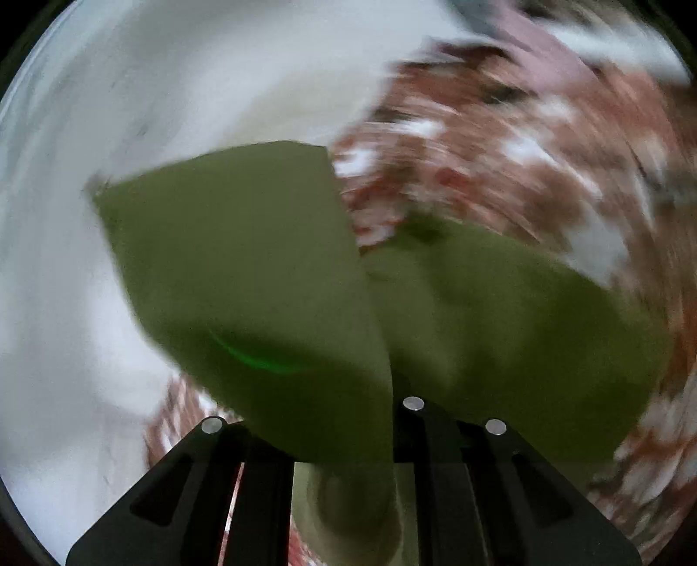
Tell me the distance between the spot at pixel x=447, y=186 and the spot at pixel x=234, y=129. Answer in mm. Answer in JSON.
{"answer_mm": 539}
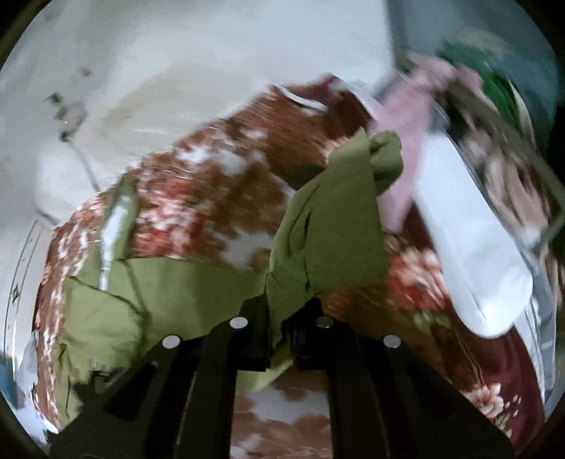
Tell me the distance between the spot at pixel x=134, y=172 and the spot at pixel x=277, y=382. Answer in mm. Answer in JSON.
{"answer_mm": 878}
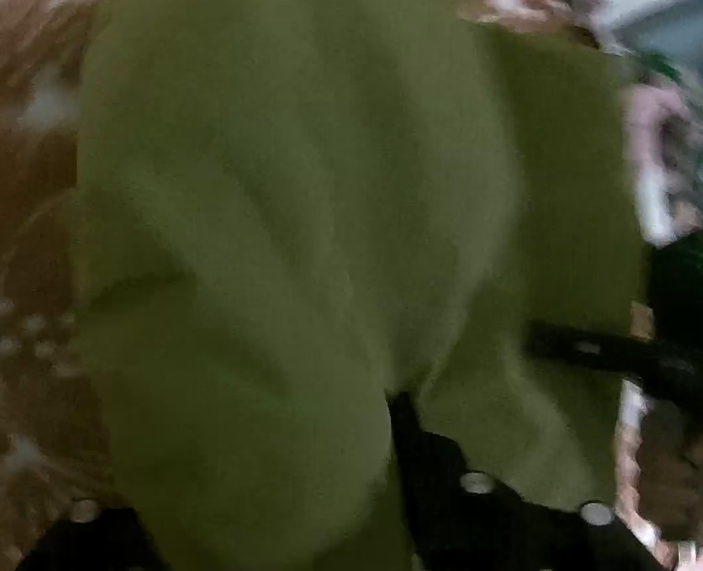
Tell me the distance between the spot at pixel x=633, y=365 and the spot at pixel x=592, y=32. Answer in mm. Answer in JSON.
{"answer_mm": 759}
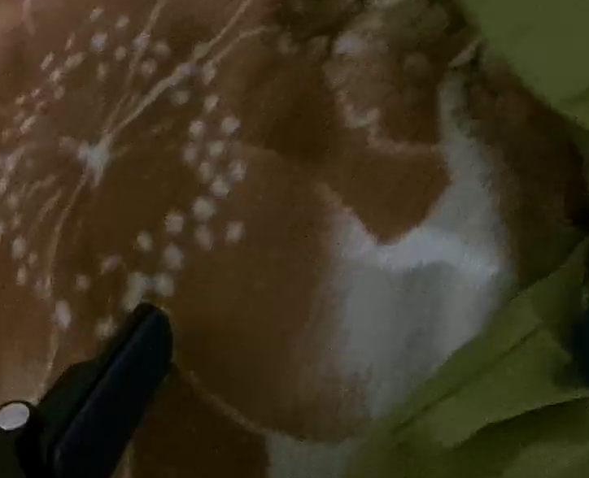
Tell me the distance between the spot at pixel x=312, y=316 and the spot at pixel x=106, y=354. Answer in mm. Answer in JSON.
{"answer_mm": 50}
